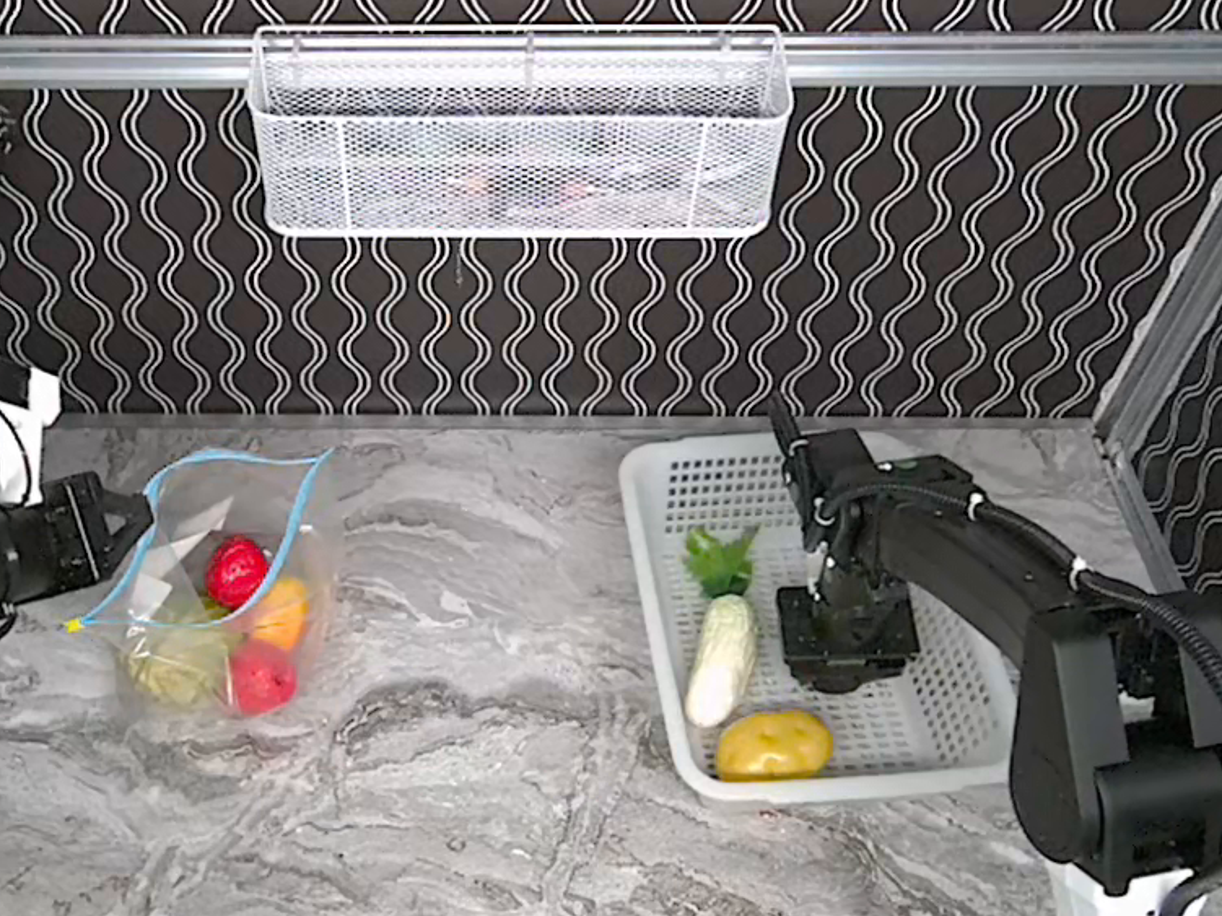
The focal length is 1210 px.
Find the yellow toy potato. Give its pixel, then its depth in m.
(760, 747), 0.935 m
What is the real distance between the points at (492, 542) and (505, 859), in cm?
32.0
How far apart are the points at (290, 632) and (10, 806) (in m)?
0.260
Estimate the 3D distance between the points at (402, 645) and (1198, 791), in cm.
63.2
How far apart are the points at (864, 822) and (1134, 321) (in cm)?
58.5
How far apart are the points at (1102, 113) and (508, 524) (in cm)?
61.3
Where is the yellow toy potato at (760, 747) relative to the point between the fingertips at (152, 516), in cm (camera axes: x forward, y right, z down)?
11.7, 43.7, 17.4
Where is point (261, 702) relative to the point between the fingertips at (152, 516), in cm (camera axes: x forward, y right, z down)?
14.6, 4.7, 14.3
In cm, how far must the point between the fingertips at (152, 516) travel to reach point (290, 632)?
23.8
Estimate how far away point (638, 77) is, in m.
0.934
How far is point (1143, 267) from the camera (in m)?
1.126
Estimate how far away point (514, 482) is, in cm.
118.9
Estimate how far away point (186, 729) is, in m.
1.010
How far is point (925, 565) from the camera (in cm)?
72.7
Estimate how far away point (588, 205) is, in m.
0.918
